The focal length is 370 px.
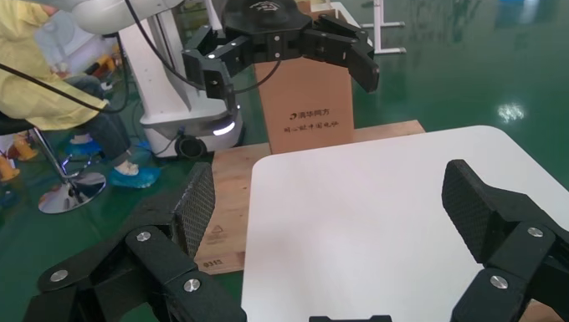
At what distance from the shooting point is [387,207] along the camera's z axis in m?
0.654

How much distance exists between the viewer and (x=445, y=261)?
21.34 inches

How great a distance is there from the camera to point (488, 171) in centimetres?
69.4

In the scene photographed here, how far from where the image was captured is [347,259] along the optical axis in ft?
1.883

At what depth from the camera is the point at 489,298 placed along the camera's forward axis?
7.4 cm

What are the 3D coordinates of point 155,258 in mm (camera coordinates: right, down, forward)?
(-31, 24, 92)

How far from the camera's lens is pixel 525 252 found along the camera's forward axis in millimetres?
86

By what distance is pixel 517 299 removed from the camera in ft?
0.239

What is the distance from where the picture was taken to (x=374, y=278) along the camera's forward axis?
53.9 centimetres

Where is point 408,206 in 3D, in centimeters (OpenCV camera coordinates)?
(22.5, 8.1, 64.7)

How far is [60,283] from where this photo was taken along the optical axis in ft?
0.290
